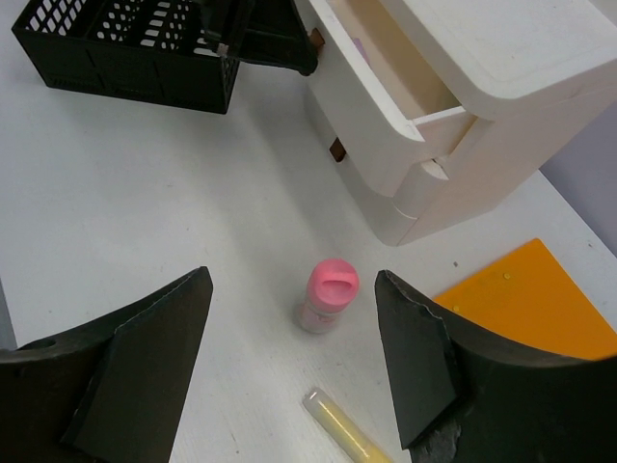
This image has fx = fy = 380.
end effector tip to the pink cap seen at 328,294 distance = 0.169 m
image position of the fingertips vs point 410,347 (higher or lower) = higher
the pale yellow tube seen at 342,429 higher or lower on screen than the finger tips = lower
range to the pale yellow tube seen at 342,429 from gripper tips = 0.283 m
